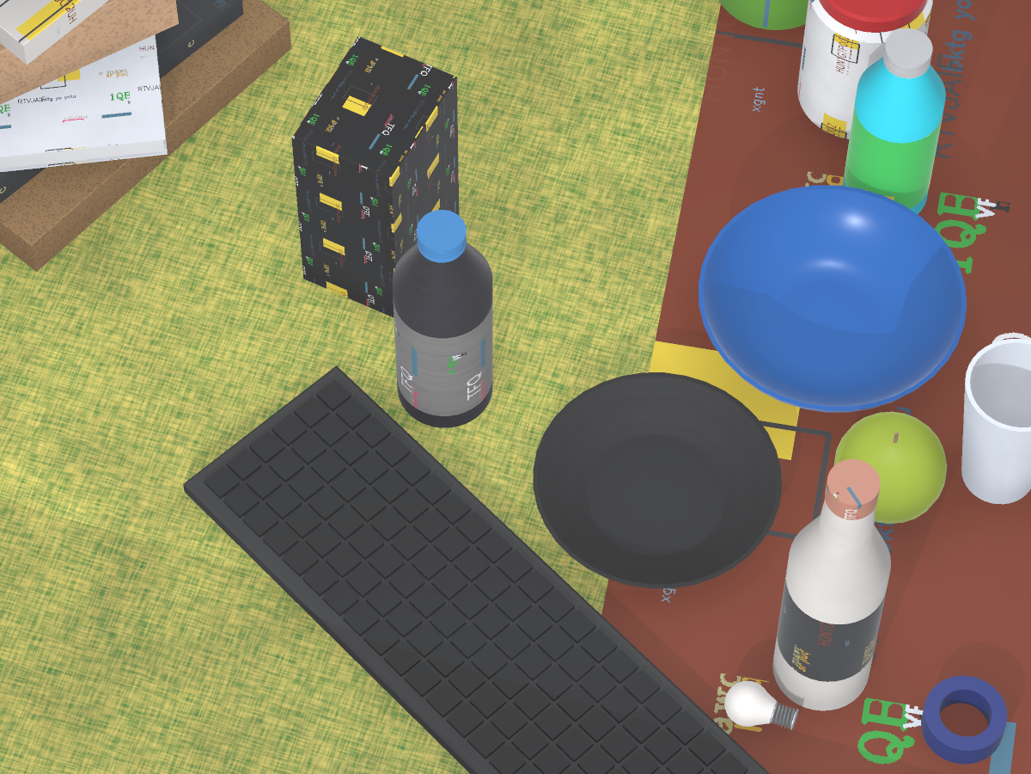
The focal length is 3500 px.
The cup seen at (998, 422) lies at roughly 2.14 meters from the camera.
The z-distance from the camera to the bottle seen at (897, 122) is 2.25 meters.
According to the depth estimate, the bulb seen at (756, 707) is 2.13 meters from the camera.
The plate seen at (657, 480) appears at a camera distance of 2.24 meters.
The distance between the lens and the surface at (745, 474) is 2.23 meters.
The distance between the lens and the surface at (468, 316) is 2.15 meters.
